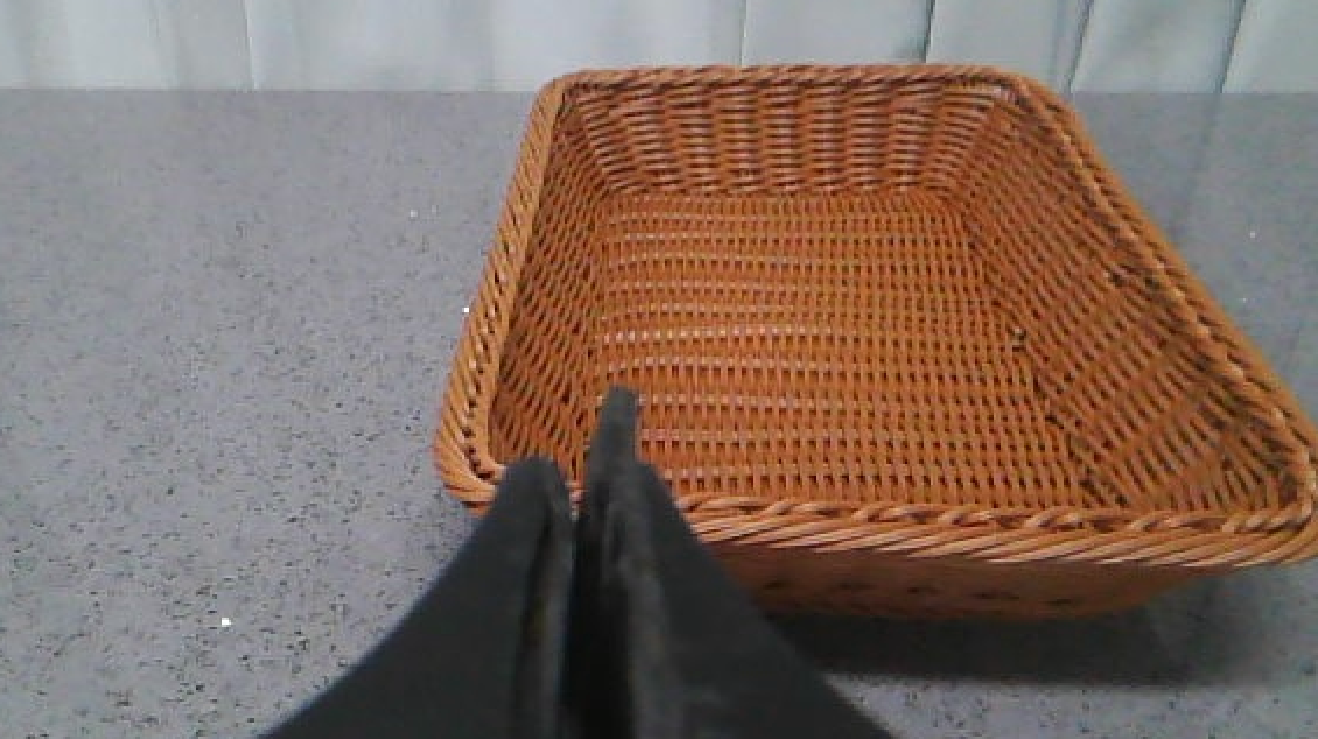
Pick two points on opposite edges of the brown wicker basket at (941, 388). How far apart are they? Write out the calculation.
Physical size ≈ 24.1 cm
Edge pixels: (464, 332), (1248, 346)
Apparent size = sqrt((1248 - 464)^2 + (346 - 332)^2) = 784 px
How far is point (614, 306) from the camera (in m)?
0.484
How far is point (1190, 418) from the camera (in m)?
0.354
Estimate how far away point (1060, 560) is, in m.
0.280
